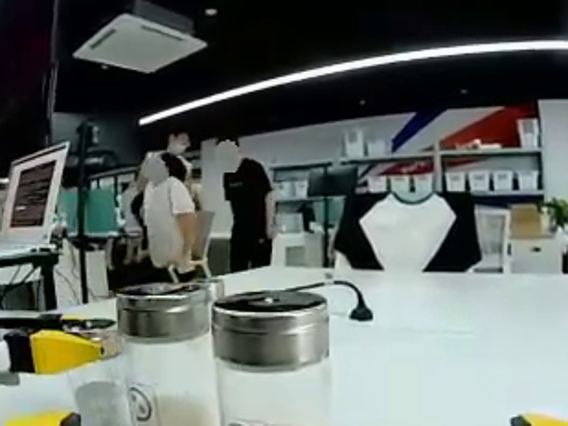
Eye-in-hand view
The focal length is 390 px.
What depth does the camera see pixel (445, 120) at, in feet?
16 feet

Is pixel (193, 123) further away from the camera than pixel (442, 425)?
Yes

In this picture, how far from the camera is pixel (511, 276), in feet?
3 feet

Is pixel (306, 318) nearer the camera than pixel (160, 65) is?
Yes

What's the range from the camera to pixel (392, 81), in feet?
16 feet

What's the spatial distance between pixel (160, 65) and pixel (193, 123), in feet?
6 feet

